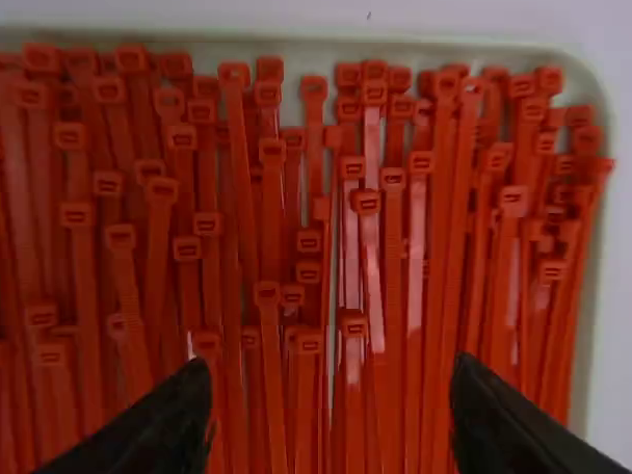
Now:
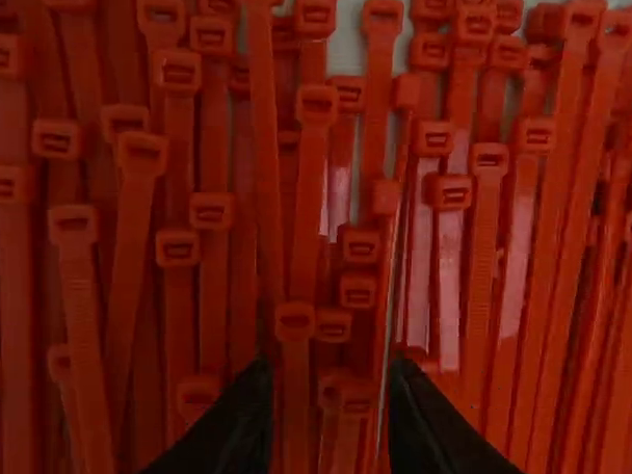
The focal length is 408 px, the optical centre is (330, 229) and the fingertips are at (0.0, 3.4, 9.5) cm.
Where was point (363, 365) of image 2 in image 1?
[315, 320]
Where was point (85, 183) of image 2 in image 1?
[126, 210]
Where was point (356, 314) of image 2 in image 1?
[307, 286]
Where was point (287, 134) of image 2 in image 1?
[255, 170]
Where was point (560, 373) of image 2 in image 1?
[456, 320]
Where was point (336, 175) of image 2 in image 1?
[289, 194]
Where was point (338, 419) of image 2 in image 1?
[299, 355]
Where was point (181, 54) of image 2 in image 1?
[183, 127]
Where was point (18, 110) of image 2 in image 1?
[83, 167]
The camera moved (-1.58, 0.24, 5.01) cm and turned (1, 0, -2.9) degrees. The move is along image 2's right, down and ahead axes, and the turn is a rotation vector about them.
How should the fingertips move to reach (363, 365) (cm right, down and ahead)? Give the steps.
In image 1: (315, 320)
Lens distortion: small
Corrected for the turn = (315, 320) rotated by (-1, 0, 2.9) degrees = (310, 327)
Parallax in x = 310 - 363 = -53 px
Pixels from centre = 310 - 330 = -20 px
Depth = (focal length · move right - pixels from centre · move ahead) / parallax = (408 · (-1.58) - (-20) · 5.01) / (-53) = (-644.64 - (-100.2)) / (-53) = -544.44 / (-53) = 10.3 cm
Right of the camera = (x - centre x) · depth / focal length = (363 - 330) · 10.3 / 408 = 0.8 cm
Down from the camera = (y - centre y) · depth / focal length = (365 - 229) · 10.3 / 408 = 3.4 cm
Offset = (right, down, depth) - fingertips = (0.8, 3.4, 10.3) - (0.0, 3.4, 9.5) = (0.8, 0.0, 0.8) cm
Is that point where the fingertips would close? maybe
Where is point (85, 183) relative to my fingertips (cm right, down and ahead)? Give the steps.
In image 1: (126, 210)
Lens distortion: small
Corrected for the turn = (126, 210) rotated by (-1, 0, 2.9) degrees = (127, 207)
Parallax in x = 127 - 85 = 42 px
Pixels from centre = 127 - 330 = -203 px
Depth = (focal length · move right - pixels from centre · move ahead) / parallax = (408 · (-1.58) - (-203) · 5.01) / 42 = (-644.64 - (-1017.03)) / 42 = 372.39 / 42 = 8.9 cm
Right of the camera = (x - centre x) · depth / focal length = (85 - 330) · 8.9 / 408 = -5.3 cm
Down from the camera = (y - centre y) · depth / focal length = (183 - 229) · 8.9 / 408 = -1.0 cm
Offset = (right, down, depth) - fingertips = (-5.3, -1.0, 8.9) - (0.0, 3.4, 9.5) = (-5.3, -4.4, -0.6) cm
Is that point where the fingertips would close? no
